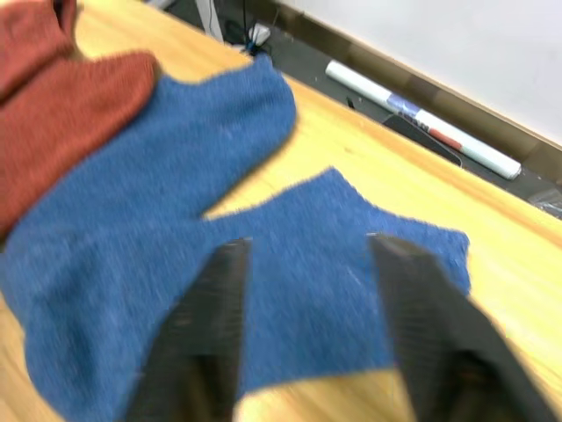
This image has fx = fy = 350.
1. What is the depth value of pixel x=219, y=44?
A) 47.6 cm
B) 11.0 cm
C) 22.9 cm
C
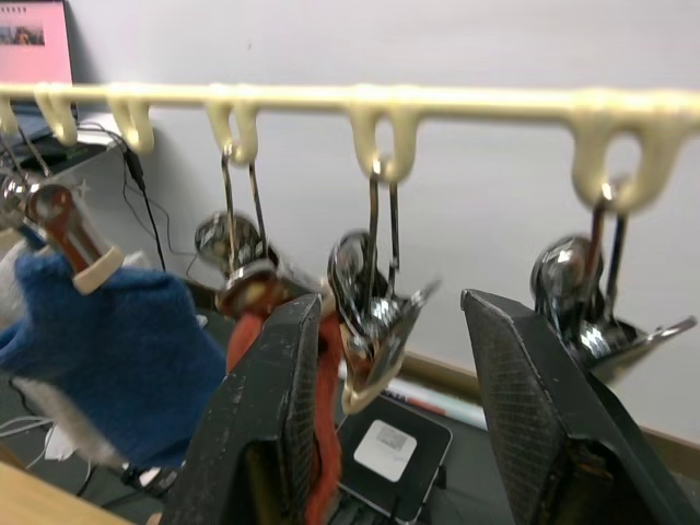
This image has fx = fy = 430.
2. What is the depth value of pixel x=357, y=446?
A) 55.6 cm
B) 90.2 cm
B
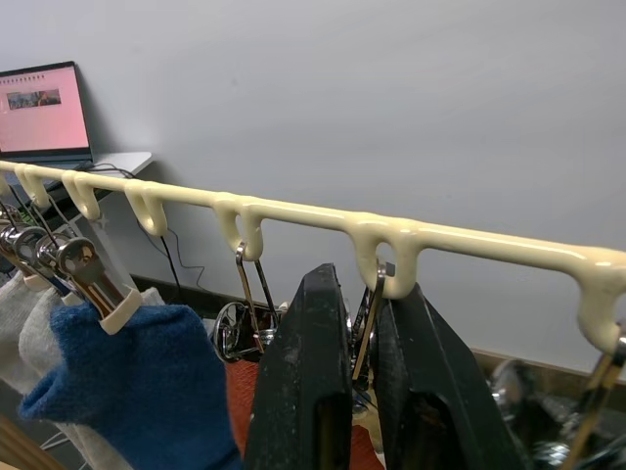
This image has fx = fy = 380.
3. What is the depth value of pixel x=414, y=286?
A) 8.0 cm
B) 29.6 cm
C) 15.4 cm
A
